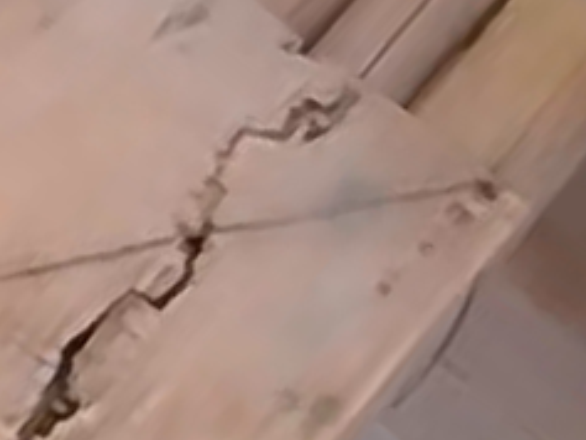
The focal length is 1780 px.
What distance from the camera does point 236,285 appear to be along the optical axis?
0.687 m

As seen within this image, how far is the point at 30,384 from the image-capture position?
2.247 feet

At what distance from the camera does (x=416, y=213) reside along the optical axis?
0.693 m

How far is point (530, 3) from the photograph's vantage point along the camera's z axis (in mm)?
727

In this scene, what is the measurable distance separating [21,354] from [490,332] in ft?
2.257

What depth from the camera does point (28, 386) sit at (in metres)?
0.685

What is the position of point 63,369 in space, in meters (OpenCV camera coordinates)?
(-0.087, 0.057, 0.688)

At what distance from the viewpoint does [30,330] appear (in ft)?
2.252

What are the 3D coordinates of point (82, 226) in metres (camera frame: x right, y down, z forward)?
(-0.081, 0.002, 0.701)

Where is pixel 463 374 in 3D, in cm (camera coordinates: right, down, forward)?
(14.3, 13.0, 149.5)

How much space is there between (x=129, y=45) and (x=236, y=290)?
0.386 ft

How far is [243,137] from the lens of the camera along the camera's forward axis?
70.7cm

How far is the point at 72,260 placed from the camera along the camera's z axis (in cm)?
69.2

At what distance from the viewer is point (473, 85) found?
28.33 inches
